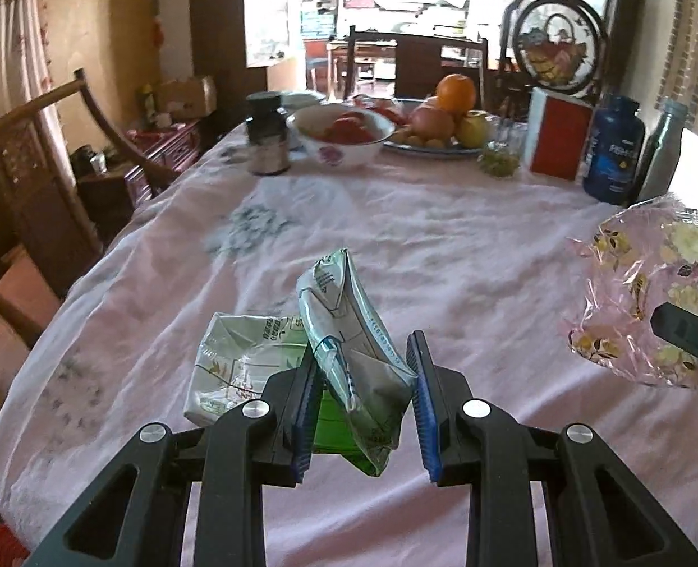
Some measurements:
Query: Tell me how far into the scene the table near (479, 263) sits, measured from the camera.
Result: 328 mm
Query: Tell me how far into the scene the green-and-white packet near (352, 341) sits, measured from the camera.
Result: 107 mm
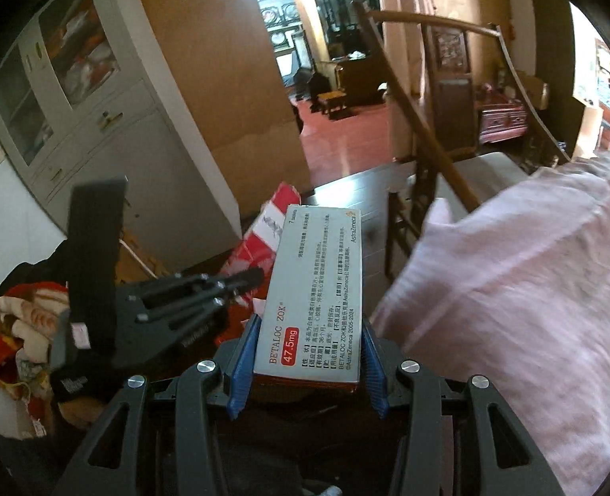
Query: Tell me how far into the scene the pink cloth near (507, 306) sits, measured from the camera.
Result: 119 mm
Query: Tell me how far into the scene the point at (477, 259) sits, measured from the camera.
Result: 147 mm
